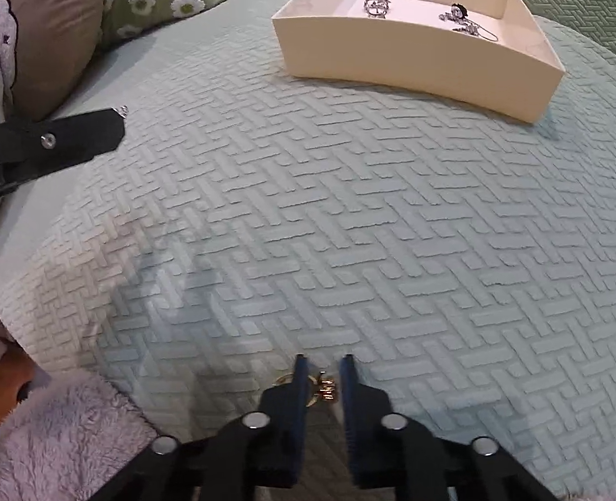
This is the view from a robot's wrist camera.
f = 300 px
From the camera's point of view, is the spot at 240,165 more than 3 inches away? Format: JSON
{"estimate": true}
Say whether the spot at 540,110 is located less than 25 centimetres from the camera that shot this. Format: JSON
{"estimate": true}
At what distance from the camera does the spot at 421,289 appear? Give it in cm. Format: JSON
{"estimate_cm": 12.8}
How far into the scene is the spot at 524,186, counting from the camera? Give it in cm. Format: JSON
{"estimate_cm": 13.6}
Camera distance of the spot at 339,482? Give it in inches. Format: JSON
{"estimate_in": 3.8}
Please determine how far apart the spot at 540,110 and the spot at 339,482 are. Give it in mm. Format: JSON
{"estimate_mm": 233}
